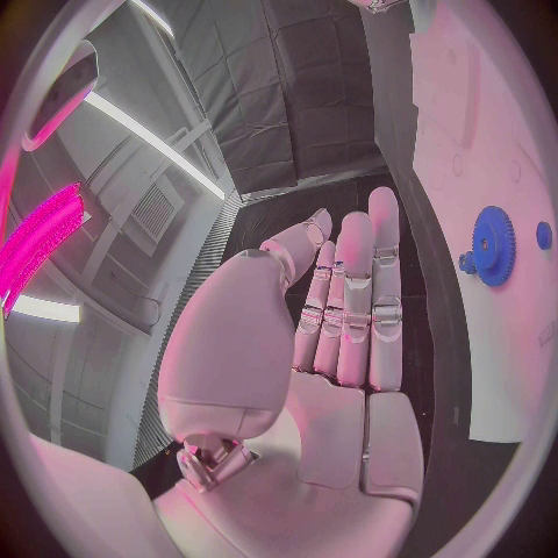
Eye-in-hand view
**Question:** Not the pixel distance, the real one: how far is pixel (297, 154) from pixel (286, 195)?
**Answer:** Best guess: 0.300m.

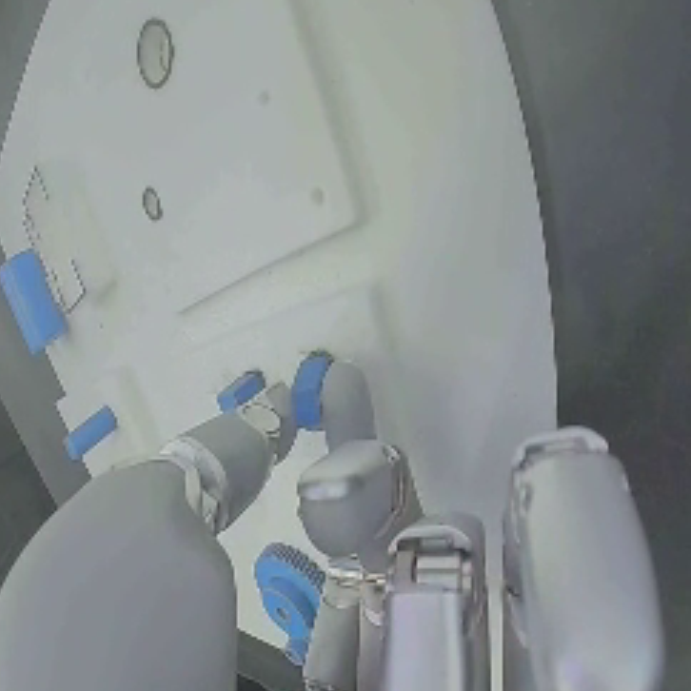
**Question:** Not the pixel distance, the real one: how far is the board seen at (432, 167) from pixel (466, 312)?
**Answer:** Best guess: 0.036m.

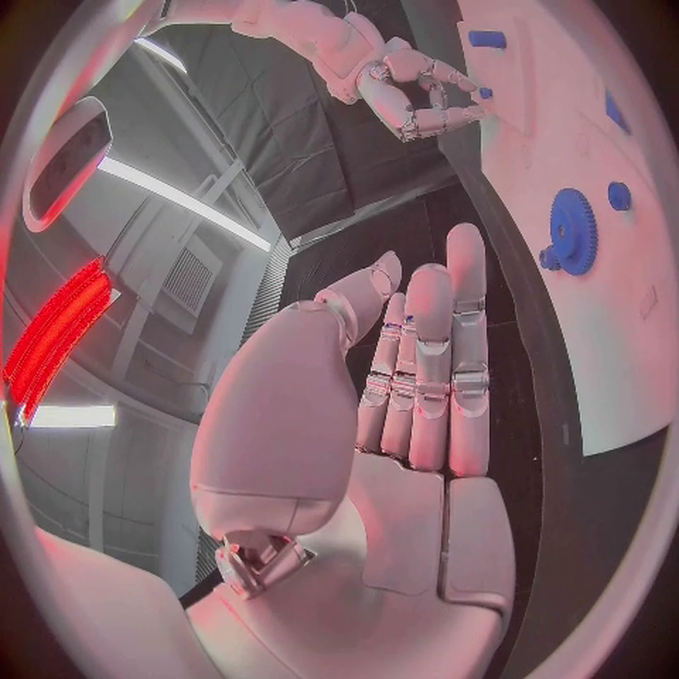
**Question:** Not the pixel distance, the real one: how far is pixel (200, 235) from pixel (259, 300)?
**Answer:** Best guess: 1.007m.

